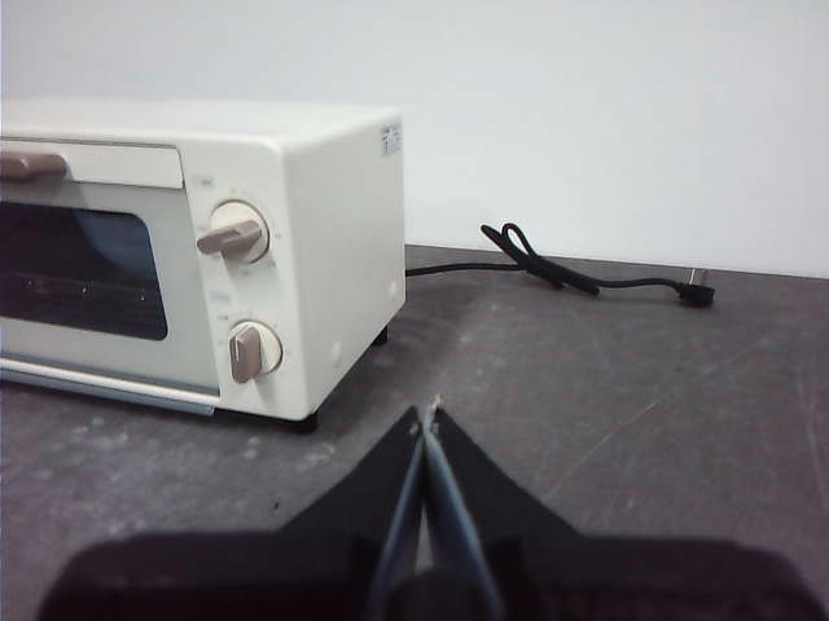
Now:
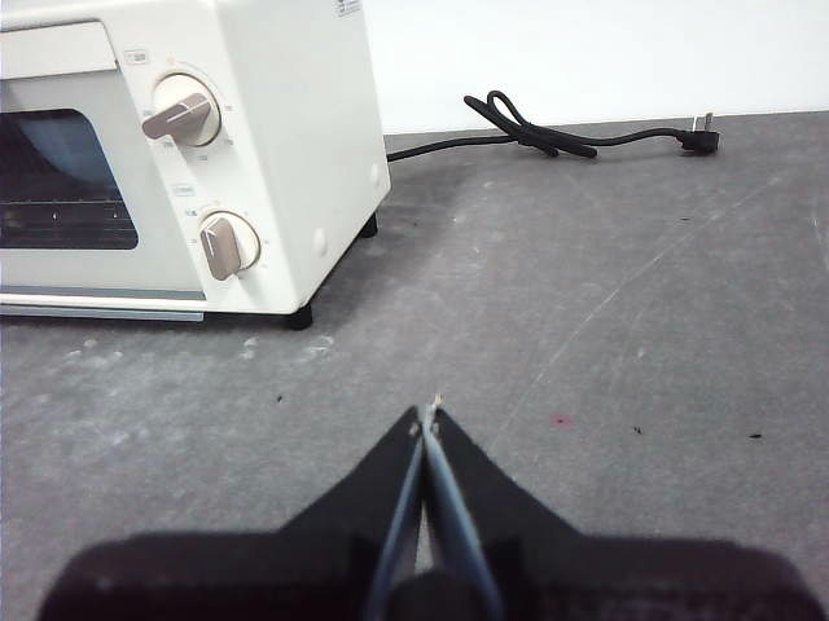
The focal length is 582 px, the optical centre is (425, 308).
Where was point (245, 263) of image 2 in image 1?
[265, 368]
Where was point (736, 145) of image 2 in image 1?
[729, 301]
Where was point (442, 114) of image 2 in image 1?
[456, 227]
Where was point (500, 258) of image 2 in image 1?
[501, 385]
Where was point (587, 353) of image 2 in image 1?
[578, 497]
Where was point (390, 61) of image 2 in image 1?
[416, 181]
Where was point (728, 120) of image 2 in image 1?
[723, 275]
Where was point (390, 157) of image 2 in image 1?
[408, 272]
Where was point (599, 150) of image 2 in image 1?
[601, 289]
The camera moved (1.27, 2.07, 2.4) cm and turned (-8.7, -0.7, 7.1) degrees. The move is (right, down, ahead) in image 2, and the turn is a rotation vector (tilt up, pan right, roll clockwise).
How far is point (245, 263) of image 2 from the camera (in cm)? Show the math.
Match in image 1: (265, 368)
Lens distortion: small
Corrected for the turn = (265, 368) rotated by (8.7, 0.7, -7.1) degrees = (277, 298)
Parallax in y = 298 - 263 = 35 px
Pixels from centre = 298 - 308 = -10 px
Depth = (focal length * move down - pixels from centre * move ahead) / parallax = (582 * 2.07 - (-10) * 2.4) / 35 = (1204.74 - (-24)) / 35 = 1228.74 / 35 = 35.1 cm
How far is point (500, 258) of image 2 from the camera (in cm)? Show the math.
Match in image 1: (501, 385)
Lens distortion: small
Corrected for the turn = (501, 385) rotated by (8.7, 0.7, -7.1) degrees = (511, 286)
Parallax in y = 286 - 258 = 28 px
Pixels from centre = 286 - 308 = -22 px
Depth = (focal length * move down - pixels from centre * move ahead) / parallax = (582 * 2.07 - (-22) * 2.4) / 28 = (1204.74 - (-52.8)) / 28 = 1257.54 / 28 = 44.9 cm
